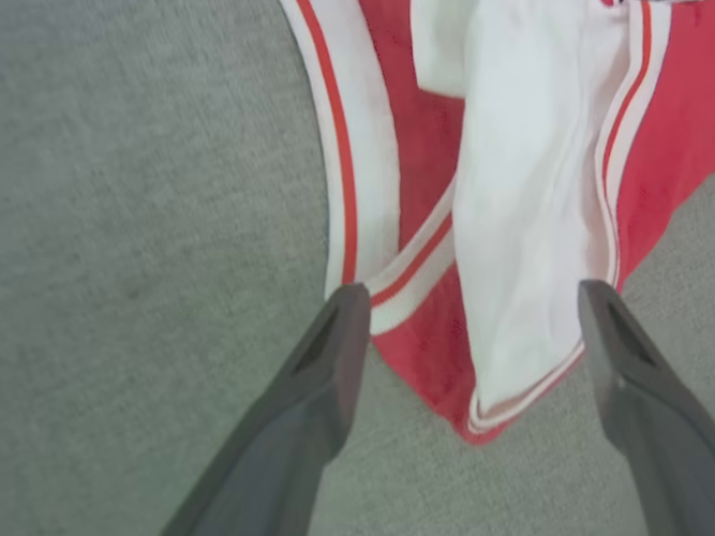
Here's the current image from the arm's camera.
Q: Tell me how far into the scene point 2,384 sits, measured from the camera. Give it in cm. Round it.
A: 15 centimetres
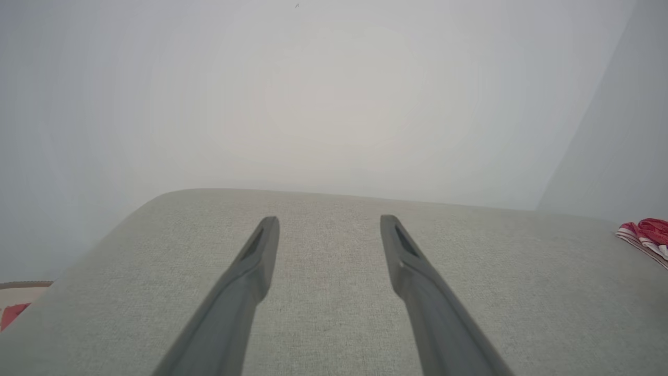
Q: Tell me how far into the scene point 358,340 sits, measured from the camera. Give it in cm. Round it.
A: 22 centimetres
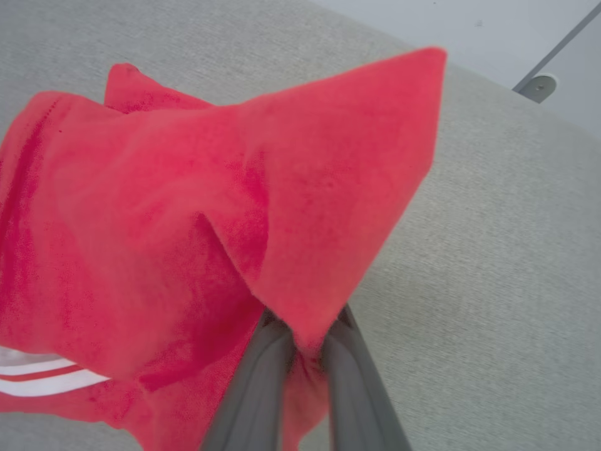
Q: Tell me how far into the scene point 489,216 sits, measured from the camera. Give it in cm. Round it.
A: 24 centimetres
